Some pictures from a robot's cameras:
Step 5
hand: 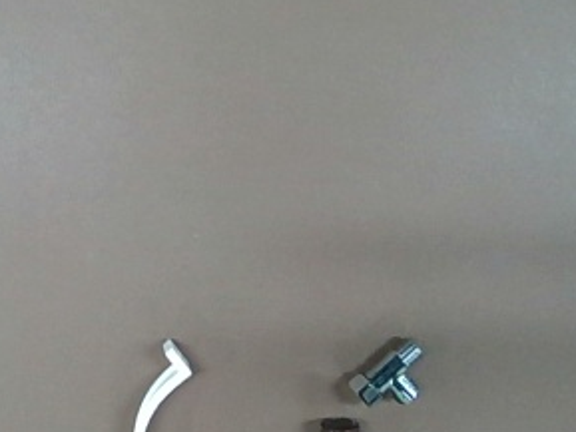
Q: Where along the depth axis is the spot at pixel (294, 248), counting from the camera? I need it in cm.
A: 59.8 cm.
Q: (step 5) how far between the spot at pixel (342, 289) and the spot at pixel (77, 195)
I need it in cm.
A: 21.5 cm.
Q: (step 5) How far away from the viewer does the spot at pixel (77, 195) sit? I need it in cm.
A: 57.2 cm.
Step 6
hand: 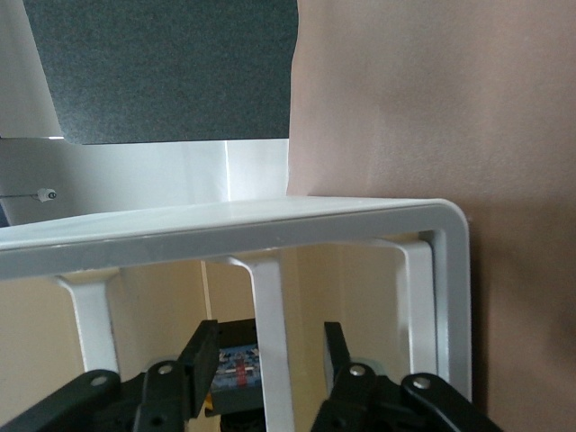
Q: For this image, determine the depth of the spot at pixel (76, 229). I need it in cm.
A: 16.7 cm.
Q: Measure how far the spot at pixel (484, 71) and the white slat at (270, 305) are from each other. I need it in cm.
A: 13.1 cm.
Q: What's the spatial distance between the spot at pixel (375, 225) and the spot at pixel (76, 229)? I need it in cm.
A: 14.0 cm.
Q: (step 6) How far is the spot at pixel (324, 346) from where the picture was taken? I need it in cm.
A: 15.4 cm.
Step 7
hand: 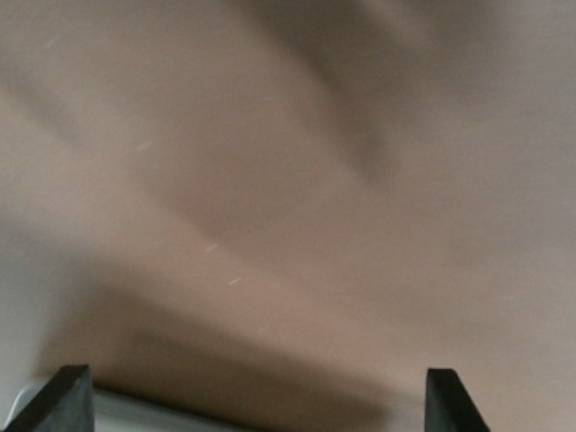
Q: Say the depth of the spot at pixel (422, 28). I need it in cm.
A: 12.9 cm.
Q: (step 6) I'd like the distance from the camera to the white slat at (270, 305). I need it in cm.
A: 13.9 cm.
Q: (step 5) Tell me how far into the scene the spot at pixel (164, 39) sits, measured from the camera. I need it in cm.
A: 57.3 cm.
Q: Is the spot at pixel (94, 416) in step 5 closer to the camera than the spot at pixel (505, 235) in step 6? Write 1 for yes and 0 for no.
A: 0
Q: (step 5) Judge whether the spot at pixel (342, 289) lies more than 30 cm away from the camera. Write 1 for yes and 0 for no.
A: 1
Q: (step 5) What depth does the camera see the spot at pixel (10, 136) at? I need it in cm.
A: 56.2 cm.
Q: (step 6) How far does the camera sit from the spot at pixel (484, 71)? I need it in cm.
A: 14.5 cm.
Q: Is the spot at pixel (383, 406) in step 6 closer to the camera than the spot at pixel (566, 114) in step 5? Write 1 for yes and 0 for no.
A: 1
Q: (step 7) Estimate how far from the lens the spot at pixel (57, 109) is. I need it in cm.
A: 17.4 cm.
